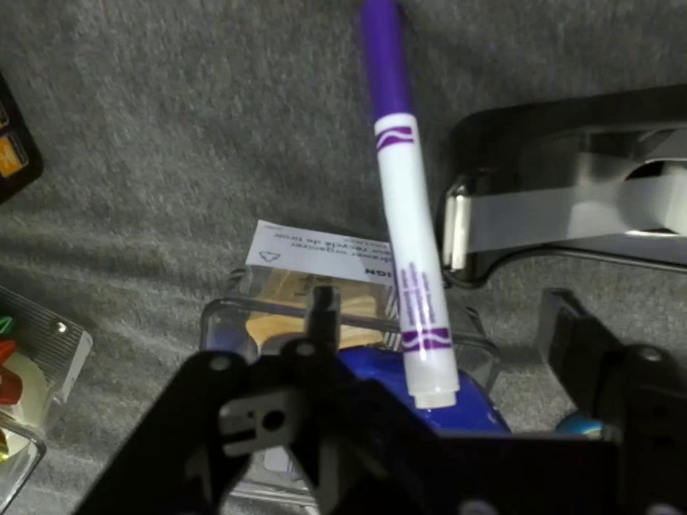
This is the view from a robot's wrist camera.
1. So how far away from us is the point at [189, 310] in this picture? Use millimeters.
280 millimeters
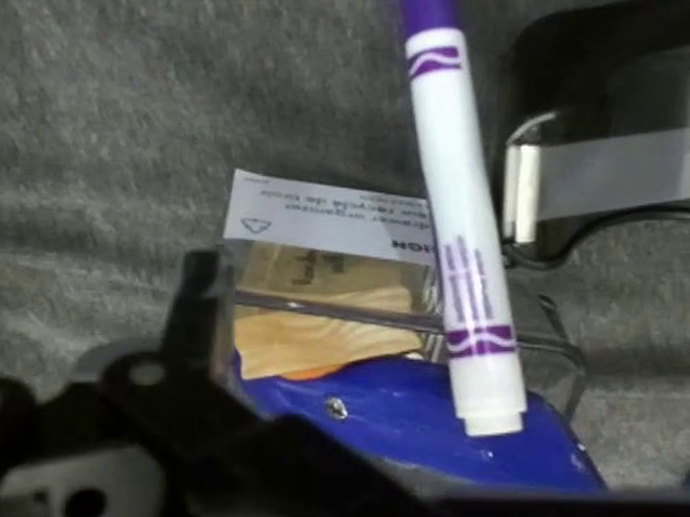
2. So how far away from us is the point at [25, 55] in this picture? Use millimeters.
279 millimeters
